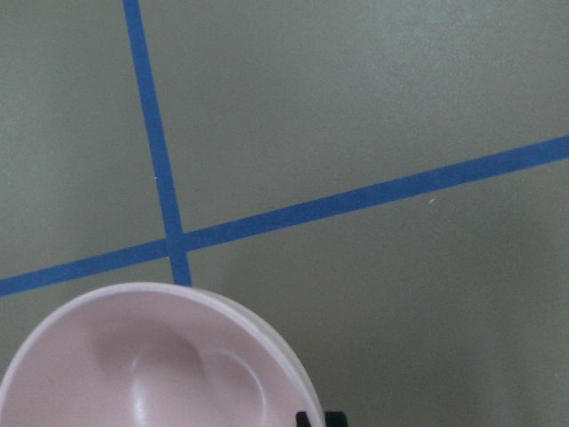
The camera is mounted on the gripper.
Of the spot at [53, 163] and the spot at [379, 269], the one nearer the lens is the spot at [379, 269].
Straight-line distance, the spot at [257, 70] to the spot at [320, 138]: 5.2 cm.
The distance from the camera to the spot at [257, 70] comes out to 22.2 cm.
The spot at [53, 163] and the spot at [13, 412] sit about 13.9 cm from each other.
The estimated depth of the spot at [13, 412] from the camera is 16.4 cm.
